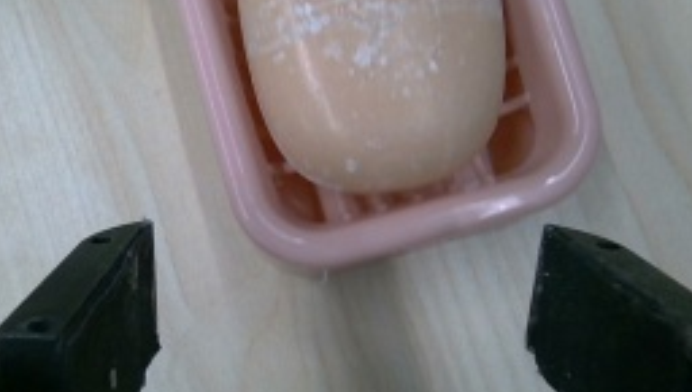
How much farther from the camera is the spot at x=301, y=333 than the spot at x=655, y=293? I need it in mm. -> Around 82 mm.
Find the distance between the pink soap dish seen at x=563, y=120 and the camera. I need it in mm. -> Around 139 mm.
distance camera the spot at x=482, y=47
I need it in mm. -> Around 130 mm.
